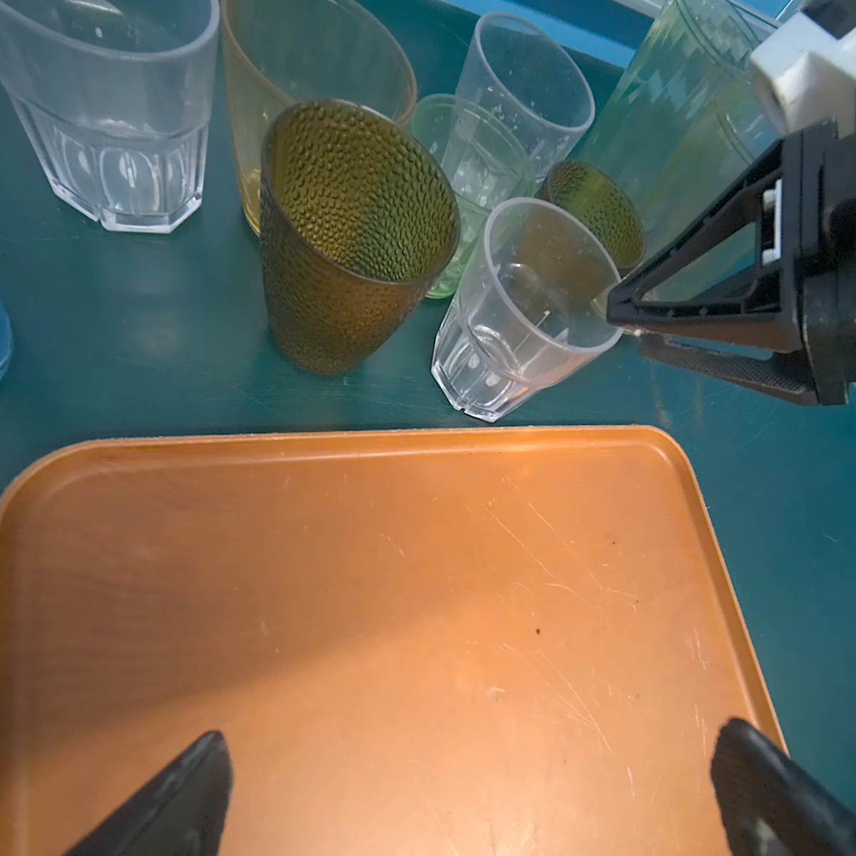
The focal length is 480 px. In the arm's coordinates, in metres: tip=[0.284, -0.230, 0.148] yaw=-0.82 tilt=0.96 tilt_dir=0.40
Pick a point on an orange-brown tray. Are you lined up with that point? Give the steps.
Orange-brown tray: at (388, 593)
Going straight down, the gripper lands at: (327, 721)
Error right in the image ≈ 0.023 m
Error up in the image ≈ 0.051 m
Image right, in the arm's axes = (cos(yaw), sin(yaw)) = (cos(-0.82), sin(-0.82)) = (0.682, -0.731)
Image up, in the arm's axes = (-sin(yaw), cos(yaw)) = (0.731, 0.682)
Move = error right × image right + error up × image up = 0.023 × (0.682, -0.731) + 0.051 × (0.731, 0.682) = (0.053, 0.018) m
Goal = tip + move = (0.284, -0.230) + (0.053, 0.018) = (0.337, -0.212) m
Length of the move = √(0.053² + 0.018²) = 0.056 m
Lined up (within 0.02 m)? 0.056 ≥ 0.02, so no
